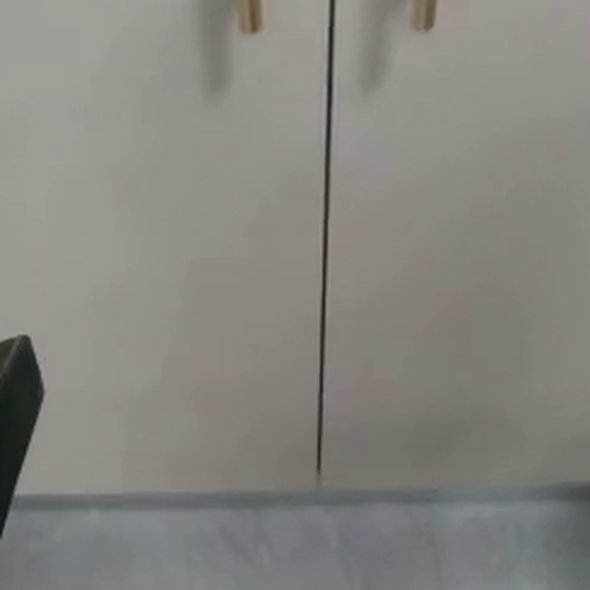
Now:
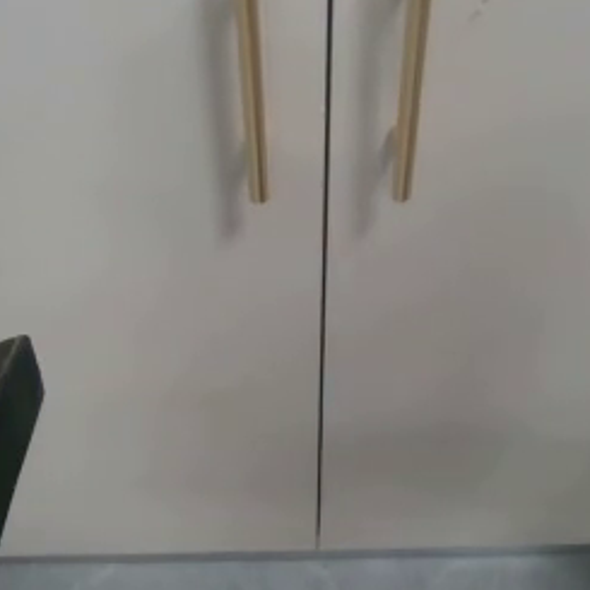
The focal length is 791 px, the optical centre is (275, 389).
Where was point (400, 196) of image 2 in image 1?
[421, 28]
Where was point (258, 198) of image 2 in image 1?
[249, 32]
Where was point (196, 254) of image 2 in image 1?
[176, 111]
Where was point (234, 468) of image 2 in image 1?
[225, 389]
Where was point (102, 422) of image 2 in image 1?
[73, 332]
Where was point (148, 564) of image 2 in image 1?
[133, 510]
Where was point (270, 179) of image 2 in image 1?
[264, 8]
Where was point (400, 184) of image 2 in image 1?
[421, 11]
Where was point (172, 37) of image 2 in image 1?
out of view
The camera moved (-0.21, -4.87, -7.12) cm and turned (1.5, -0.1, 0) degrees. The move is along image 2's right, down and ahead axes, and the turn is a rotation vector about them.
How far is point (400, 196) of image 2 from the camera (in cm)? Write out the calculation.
In image 1: (421, 28)
Lens distortion: small
Corrected for the turn = (421, 28) rotated by (-1.5, 0.1, 0) degrees = (421, 53)
Shift in y = 53 - 196 = -143 px
Pixels from centre = 53 - 389 = -336 px
Depth = (focal length · move down - pixels from centre · move ahead) / shift = (791 · (-4.87) - (-336) · (-7.12)) / (-143) = (-3852.17 - 2392.32) / (-143) = -6244.49 / (-143) = 43.7 cm
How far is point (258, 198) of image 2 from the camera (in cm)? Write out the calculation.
In image 1: (249, 32)
Lens distortion: small
Corrected for the turn = (249, 32) rotated by (-1.5, 0.1, 0) degrees = (251, 57)
Shift in y = 57 - 198 = -141 px
Pixels from centre = 57 - 389 = -332 px
Depth = (focal length · move down - pixels from centre · move ahead) / shift = (791 · (-4.87) - (-332) · (-7.12)) / (-141) = (-3852.17 - 2363.84) / (-141) = -6216.01 / (-141) = 44.1 cm
